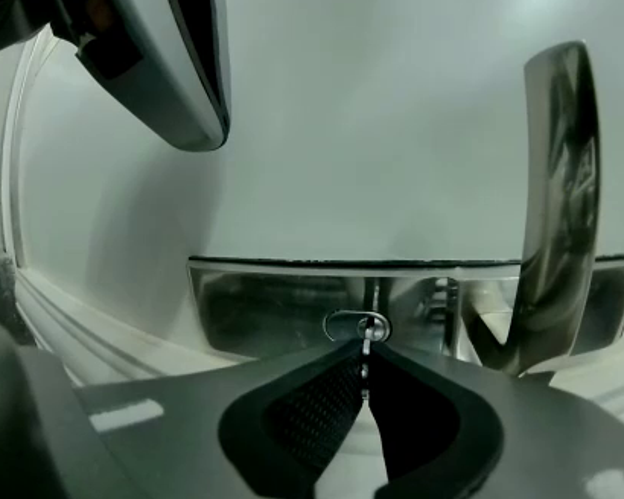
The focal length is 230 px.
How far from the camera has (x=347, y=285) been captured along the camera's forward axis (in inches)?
4.81

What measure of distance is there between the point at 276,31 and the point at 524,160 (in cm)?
17.6

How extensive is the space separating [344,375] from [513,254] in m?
0.112

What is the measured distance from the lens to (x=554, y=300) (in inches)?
1.73

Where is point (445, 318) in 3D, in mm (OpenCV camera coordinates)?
(68, 38, 106)

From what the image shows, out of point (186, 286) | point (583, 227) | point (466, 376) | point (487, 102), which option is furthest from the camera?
point (186, 286)

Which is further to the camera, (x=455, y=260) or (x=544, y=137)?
(x=455, y=260)

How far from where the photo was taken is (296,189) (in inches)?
5.29

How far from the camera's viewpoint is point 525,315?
0.179 ft

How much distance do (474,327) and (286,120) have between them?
0.517 feet

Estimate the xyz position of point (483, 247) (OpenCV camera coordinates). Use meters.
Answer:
(0.093, 0.000, 0.104)

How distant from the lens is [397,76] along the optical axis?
101mm

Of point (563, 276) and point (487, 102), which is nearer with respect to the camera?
point (563, 276)

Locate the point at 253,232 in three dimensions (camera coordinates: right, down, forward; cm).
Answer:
(-3.7, -1.1, 14.9)

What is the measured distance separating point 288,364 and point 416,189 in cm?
10.3

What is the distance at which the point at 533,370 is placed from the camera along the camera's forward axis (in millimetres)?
55

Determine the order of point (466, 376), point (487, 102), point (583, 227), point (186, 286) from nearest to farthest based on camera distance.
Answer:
point (583, 227) < point (466, 376) < point (487, 102) < point (186, 286)

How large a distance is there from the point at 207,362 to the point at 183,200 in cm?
12.7

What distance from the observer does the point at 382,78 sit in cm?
10.4

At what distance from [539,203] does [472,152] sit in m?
0.063

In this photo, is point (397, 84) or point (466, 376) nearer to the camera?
point (466, 376)

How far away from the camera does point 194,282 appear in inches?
6.61

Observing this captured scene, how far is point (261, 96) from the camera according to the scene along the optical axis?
0.429 ft
